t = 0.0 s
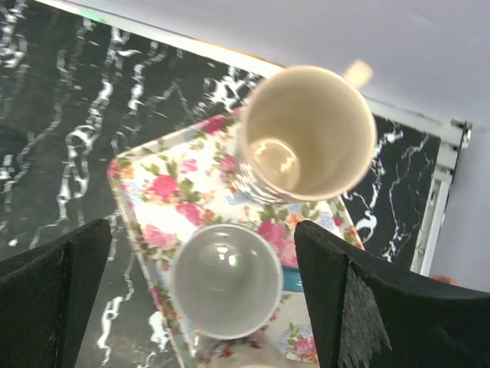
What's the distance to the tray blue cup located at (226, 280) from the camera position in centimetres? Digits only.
33.6
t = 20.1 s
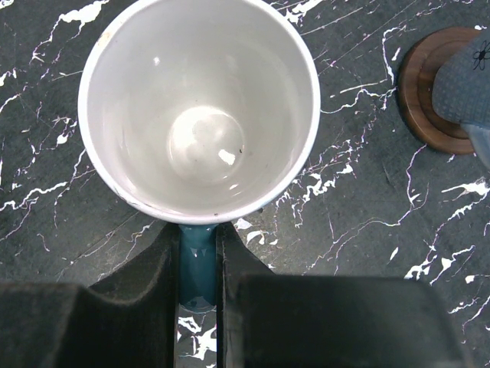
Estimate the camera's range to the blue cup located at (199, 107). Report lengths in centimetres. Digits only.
14.8
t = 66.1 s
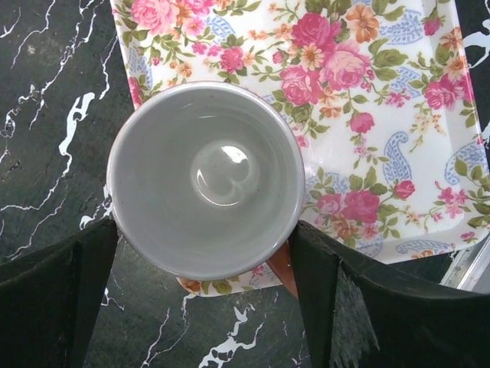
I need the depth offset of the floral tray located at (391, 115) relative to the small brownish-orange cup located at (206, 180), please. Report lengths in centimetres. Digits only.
6.8
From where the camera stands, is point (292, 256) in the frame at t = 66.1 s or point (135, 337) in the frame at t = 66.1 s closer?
point (292, 256) in the frame at t = 66.1 s
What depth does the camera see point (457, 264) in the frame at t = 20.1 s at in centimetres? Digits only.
24.6
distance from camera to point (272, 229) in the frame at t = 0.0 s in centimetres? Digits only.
35.2
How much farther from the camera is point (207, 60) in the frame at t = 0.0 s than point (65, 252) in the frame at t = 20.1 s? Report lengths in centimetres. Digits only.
16.9
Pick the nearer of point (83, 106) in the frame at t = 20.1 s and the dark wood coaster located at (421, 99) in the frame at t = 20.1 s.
point (83, 106) in the frame at t = 20.1 s
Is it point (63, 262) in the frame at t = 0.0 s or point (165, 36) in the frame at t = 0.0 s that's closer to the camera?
point (63, 262) in the frame at t = 0.0 s
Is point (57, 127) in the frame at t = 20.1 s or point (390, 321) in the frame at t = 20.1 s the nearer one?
point (390, 321) in the frame at t = 20.1 s
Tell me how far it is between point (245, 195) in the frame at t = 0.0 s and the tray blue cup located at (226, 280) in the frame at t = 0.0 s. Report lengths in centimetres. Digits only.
8.9
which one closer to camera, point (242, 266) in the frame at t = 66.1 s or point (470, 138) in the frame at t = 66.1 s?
point (242, 266) in the frame at t = 66.1 s
